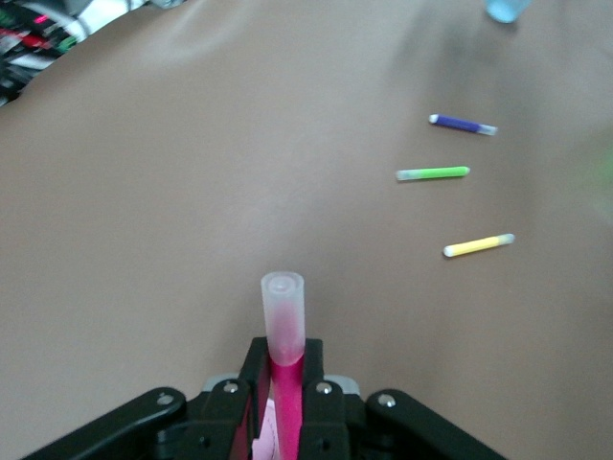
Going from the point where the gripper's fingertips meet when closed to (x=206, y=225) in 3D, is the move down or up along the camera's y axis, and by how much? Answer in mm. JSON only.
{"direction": "up", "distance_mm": 72}

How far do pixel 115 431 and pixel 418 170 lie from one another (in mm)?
551

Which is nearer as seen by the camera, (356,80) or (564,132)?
(356,80)

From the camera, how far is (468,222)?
0.58 metres

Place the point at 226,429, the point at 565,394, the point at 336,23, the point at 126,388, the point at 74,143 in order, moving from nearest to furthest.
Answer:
the point at 226,429 < the point at 126,388 < the point at 74,143 < the point at 565,394 < the point at 336,23

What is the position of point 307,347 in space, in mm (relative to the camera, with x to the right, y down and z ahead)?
(-1, 46, 150)

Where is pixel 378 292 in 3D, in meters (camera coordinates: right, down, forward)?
(0.091, 0.076, 0.484)

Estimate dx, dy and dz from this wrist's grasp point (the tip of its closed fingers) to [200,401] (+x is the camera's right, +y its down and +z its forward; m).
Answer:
(-0.025, -0.008, -0.045)

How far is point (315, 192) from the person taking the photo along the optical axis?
20.36 inches

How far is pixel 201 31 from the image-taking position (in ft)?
1.88

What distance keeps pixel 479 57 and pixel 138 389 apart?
84.1 centimetres

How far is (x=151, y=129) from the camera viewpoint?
1.580ft

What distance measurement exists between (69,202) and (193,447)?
1.374 ft

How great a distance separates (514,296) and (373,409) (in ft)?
1.73

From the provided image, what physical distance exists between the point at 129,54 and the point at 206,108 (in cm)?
13.4

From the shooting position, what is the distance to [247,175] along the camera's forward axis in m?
0.50

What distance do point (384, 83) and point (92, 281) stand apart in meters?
0.54

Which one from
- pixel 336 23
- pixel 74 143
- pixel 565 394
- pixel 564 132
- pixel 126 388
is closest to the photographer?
pixel 126 388

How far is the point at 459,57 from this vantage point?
0.75m

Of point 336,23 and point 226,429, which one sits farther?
point 336,23

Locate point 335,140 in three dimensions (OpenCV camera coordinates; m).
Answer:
(0.040, -0.143, 0.565)

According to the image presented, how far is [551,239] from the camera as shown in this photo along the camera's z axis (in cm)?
61.7

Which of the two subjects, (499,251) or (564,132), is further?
(564,132)

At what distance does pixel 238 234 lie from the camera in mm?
459

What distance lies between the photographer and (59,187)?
1.374 feet

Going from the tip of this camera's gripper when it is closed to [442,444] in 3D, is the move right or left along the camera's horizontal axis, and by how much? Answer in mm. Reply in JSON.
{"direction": "right", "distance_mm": 43}

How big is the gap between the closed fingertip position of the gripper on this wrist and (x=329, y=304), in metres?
0.30
